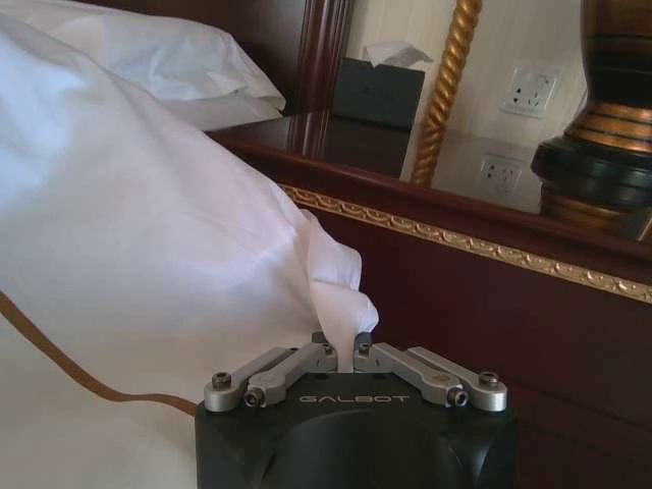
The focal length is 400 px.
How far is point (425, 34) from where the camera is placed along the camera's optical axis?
86.7 centimetres

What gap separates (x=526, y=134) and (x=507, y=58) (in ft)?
0.544

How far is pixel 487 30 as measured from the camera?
82.4 cm

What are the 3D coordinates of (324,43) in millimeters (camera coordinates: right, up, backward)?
(7, 451, -881)

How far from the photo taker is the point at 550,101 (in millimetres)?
834

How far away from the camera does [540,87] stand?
82.7cm

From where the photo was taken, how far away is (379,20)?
890 mm

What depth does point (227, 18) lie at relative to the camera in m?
0.915

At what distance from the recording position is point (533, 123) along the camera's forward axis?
0.863 meters

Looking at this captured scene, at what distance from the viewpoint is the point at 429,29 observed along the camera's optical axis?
0.862 meters

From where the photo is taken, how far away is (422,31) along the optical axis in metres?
0.867

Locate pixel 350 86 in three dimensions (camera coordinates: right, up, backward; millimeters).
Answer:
(61, 326, -808)

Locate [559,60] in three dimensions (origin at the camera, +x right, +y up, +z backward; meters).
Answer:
(0.486, 0.379, -0.806)

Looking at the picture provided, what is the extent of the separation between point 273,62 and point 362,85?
250mm
